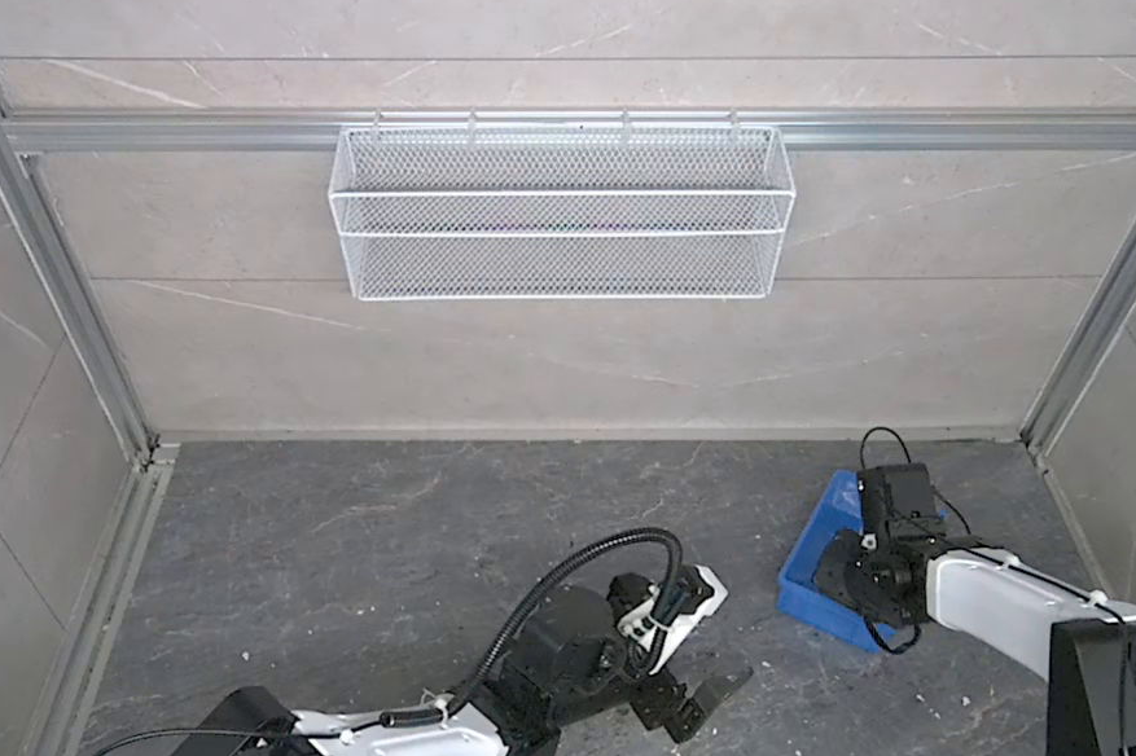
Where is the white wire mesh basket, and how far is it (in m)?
(444, 227), 0.900 m
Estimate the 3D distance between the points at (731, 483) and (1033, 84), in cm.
52.5
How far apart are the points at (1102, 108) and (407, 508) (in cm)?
85.7
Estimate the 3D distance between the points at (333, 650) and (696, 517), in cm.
45.8
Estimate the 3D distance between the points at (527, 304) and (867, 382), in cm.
44.5
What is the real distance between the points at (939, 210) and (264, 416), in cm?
85.9
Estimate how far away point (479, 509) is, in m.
1.16
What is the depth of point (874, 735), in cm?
96.7
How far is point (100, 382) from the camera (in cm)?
116.8
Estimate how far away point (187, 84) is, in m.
0.91
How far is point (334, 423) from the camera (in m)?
1.27
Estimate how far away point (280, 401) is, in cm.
122.3
